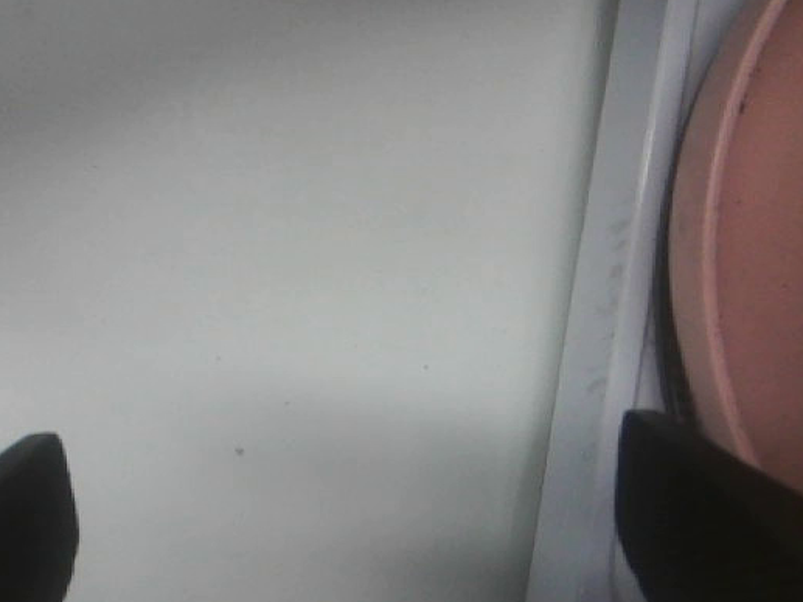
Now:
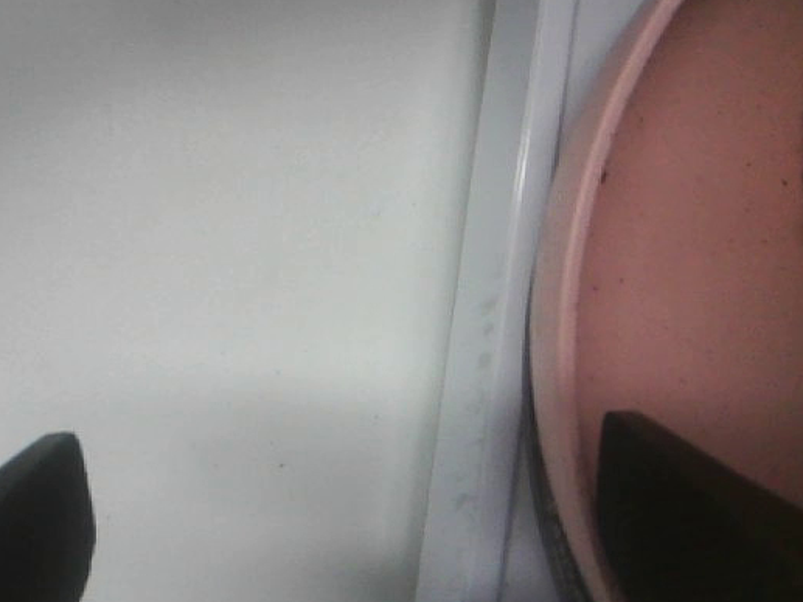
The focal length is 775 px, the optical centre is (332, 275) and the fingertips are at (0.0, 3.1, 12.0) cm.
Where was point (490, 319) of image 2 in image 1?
[622, 237]
